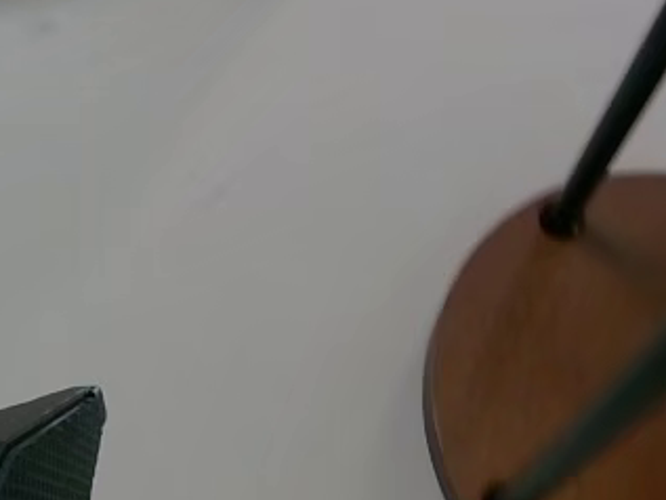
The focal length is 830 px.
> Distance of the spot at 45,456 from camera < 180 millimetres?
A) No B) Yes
B)
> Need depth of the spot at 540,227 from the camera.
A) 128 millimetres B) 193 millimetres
B)
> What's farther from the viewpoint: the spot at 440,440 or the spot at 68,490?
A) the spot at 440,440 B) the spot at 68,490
A)
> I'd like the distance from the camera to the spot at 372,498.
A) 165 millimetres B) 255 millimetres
A)
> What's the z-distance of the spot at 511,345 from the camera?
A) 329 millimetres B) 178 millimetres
B)
